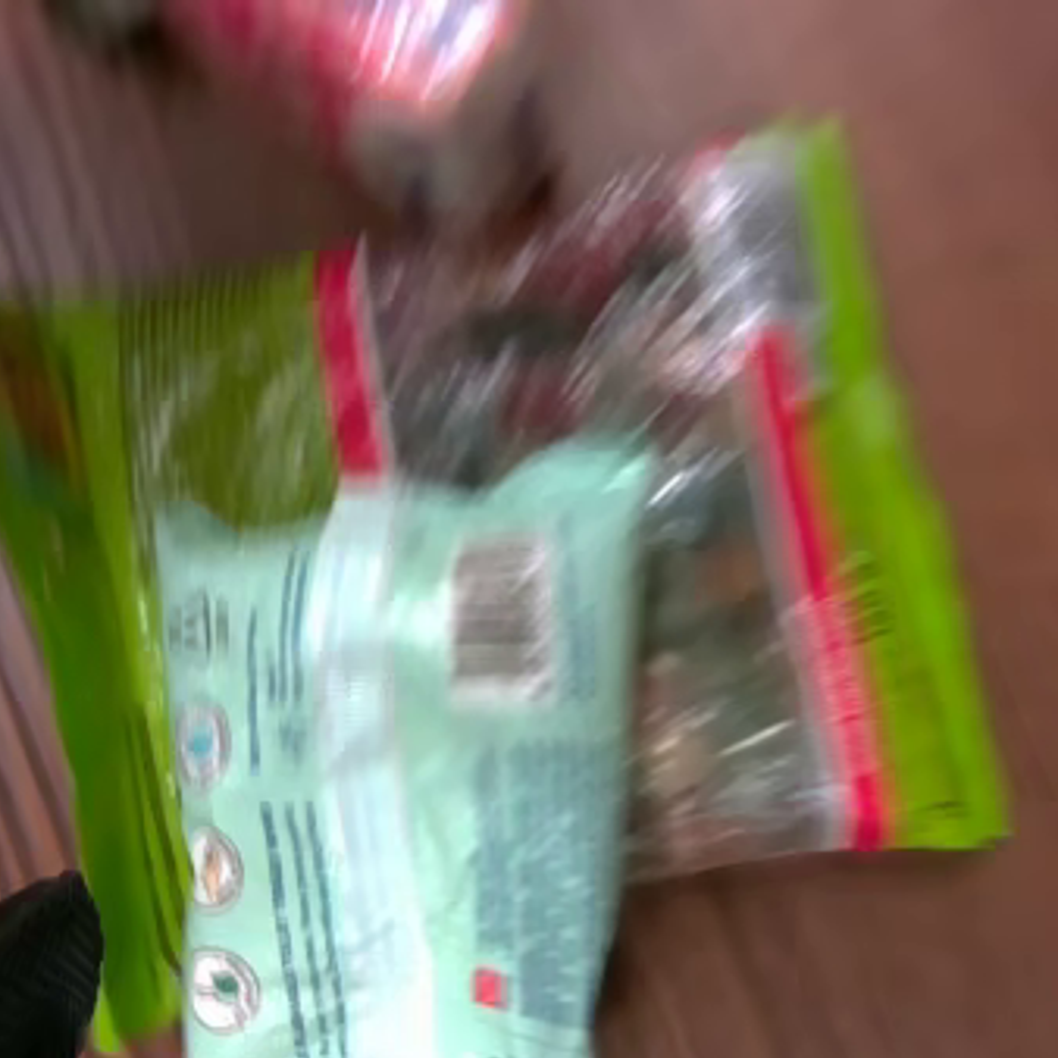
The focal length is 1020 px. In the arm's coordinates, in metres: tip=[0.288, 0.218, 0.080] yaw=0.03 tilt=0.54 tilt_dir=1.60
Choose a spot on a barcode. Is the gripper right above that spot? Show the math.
Barcode: at (502, 583)
Spot straight below the gripper: (585, 841)
Gap right in the image ≈ -0.013 m
Gap up in the image ≈ 0.037 m
Image right, in the arm's axes = (cos(yaw), sin(yaw)) = (cos(0.03), sin(0.03)) = (1.000, 0.030)
Image up, in the arm's axes = (-sin(yaw), cos(yaw)) = (-0.030, 1.000)
Move = gap right * image right + gap up * image up = -0.013 * (1.000, 0.030) + 0.037 * (-0.030, 1.000) = (-0.014, 0.037) m
Target = tip + move = (0.288, 0.218) + (-0.014, 0.037) = (0.274, 0.255) m
Length of the move = sqrt((-0.014)^2 + 0.037^2) = 0.040 m
Lined up (within 0.02 m)? 0.040 >= 0.02, so no
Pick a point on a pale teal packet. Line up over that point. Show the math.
Pale teal packet: at (402, 636)
Spot straight below the gripper: (585, 841)
Gap right in the image ≈ -0.027 m
Gap up in the image ≈ 0.030 m
Image right, in the arm's axes = (cos(yaw), sin(yaw)) = (cos(0.03), sin(0.03)) = (1.000, 0.030)
Image up, in the arm's axes = (-sin(yaw), cos(yaw)) = (-0.030, 1.000)
Move = gap right * image right + gap up * image up = -0.027 * (1.000, 0.030) + 0.030 * (-0.030, 1.000) = (-0.028, 0.029) m
Target = tip + move = (0.288, 0.218) + (-0.028, 0.029) = (0.260, 0.247) m
Length of the move = sqrt((-0.028)^2 + 0.029^2) = 0.040 m
Already lined up (within 0.02 m)? 0.040 >= 0.02, so no
